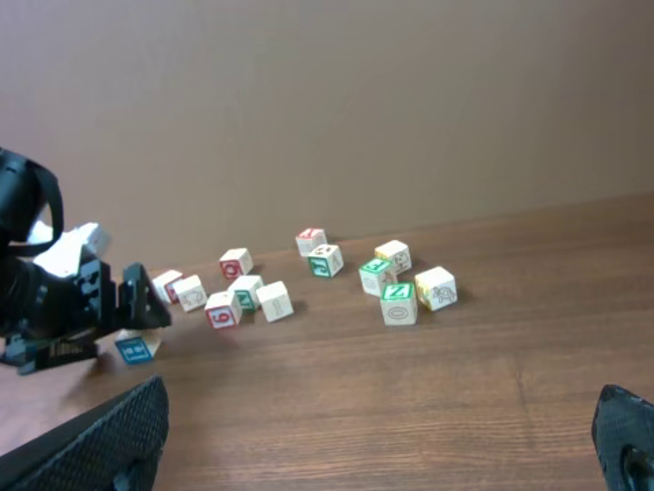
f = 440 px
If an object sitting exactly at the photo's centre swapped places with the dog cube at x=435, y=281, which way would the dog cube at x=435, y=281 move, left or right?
Left
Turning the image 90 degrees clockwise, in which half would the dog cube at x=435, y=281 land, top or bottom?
Bottom
